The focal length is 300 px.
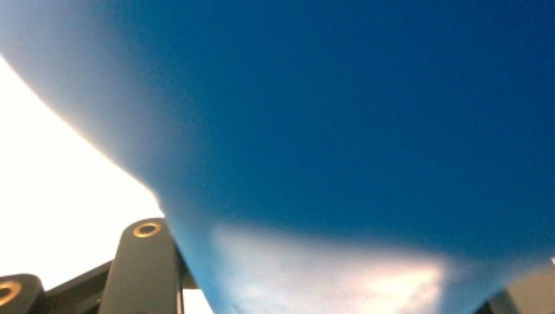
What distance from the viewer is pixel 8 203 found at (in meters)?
0.201

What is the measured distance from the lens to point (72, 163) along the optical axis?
0.221 metres

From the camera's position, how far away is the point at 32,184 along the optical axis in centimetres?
21.0

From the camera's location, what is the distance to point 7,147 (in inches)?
9.00

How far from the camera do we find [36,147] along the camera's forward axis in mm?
229

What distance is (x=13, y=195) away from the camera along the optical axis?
0.672ft

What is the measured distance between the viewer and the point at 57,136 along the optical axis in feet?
0.774
